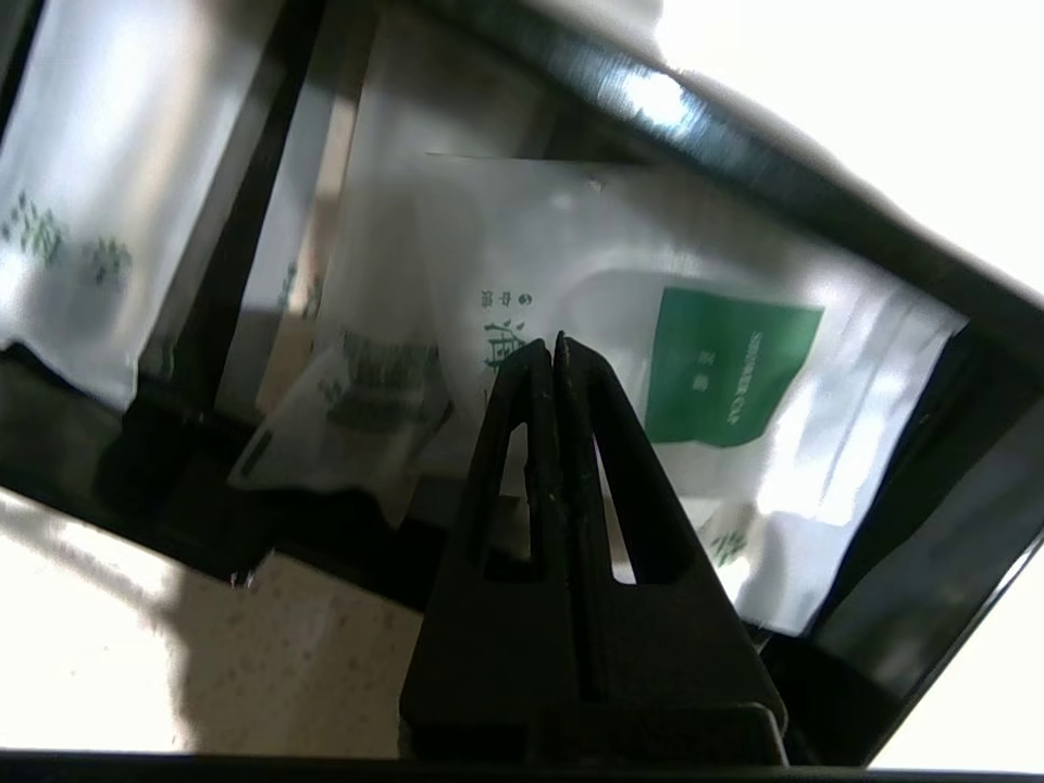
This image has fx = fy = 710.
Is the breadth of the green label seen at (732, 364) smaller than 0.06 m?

Yep

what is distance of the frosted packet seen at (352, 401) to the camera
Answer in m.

Around 0.139 m.

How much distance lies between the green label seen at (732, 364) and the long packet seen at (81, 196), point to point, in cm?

I get 12.4 cm.

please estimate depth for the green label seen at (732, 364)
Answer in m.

About 0.137 m from the camera.

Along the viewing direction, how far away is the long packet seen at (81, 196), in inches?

About 5.0 in from the camera.

